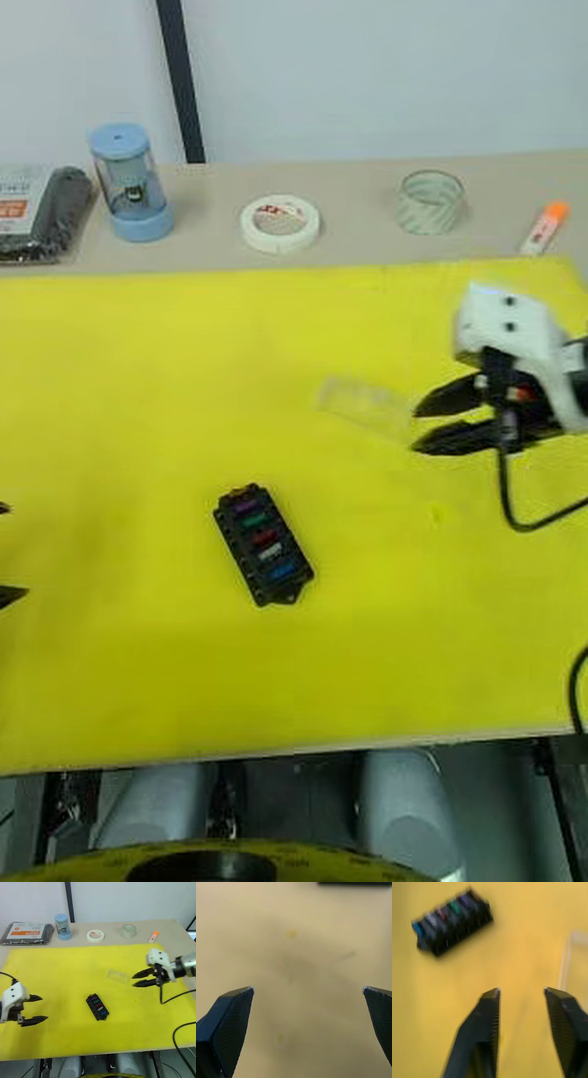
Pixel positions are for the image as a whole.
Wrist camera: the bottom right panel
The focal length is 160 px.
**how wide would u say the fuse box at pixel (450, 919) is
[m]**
About 0.048 meters, judging by the image.

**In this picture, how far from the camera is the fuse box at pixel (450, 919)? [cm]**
It's 18.5 centimeters away.

